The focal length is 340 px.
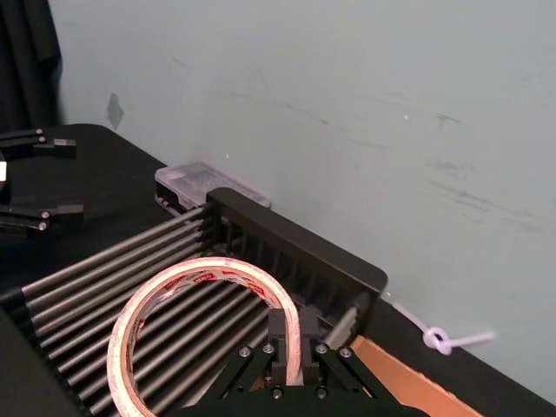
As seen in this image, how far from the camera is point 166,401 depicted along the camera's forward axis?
0.850 ft

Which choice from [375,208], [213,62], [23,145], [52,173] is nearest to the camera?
[23,145]

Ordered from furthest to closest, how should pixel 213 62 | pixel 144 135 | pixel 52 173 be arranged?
pixel 144 135 → pixel 52 173 → pixel 213 62

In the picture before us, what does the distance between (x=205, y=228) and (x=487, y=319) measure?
308 mm

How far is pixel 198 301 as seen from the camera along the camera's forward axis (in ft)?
1.153

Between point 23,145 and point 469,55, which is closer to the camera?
point 469,55

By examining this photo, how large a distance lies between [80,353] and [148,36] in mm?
492

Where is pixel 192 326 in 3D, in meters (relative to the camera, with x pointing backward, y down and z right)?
(-0.327, 0.108, -0.084)

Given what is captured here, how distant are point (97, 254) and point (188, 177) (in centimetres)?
21.9

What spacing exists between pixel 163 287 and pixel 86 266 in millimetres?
141

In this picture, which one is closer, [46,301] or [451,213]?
[46,301]

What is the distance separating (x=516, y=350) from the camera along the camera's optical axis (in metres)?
0.324

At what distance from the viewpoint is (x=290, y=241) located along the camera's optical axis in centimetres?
33.0

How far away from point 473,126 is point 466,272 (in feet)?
0.457

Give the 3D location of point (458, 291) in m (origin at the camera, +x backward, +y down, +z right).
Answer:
(-0.342, 0.078, 0.179)

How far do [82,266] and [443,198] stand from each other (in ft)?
1.068

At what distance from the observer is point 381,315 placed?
0.383 m

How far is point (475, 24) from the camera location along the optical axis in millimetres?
264

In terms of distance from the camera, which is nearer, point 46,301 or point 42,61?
point 46,301

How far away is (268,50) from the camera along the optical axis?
406 millimetres

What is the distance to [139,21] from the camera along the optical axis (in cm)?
56.1

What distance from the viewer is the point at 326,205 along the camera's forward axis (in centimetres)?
41.9

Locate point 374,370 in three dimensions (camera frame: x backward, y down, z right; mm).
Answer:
(-305, 141, 85)
